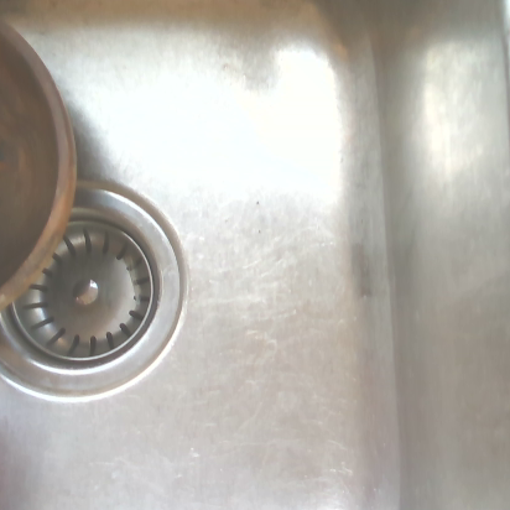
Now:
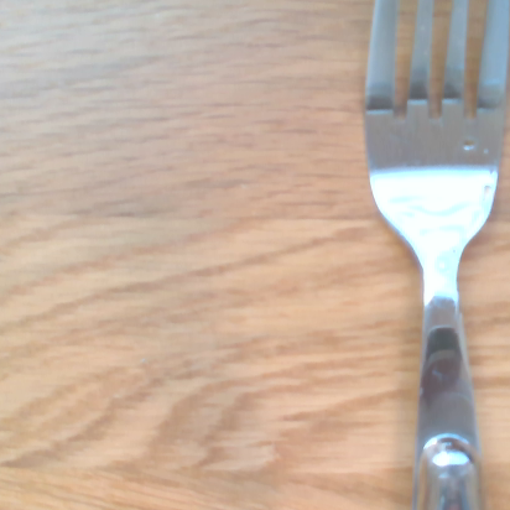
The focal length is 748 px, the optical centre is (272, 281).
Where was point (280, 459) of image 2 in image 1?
out of view
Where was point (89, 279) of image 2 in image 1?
out of view
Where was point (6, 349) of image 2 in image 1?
out of view
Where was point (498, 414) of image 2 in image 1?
out of view
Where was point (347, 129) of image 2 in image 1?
out of view
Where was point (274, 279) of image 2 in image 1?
out of view
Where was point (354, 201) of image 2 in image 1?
out of view
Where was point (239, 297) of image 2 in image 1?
out of view
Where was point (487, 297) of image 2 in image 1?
out of view
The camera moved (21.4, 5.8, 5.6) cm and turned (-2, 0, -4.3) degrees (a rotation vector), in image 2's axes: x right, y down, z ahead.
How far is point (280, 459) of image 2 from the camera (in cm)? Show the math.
In image 1: out of view, so can't triangulate
Depth by eye ≈ 14.4 cm
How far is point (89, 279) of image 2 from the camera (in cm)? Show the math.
In image 1: out of view, so can't triangulate
Depth by eye ≈ 14.5 cm
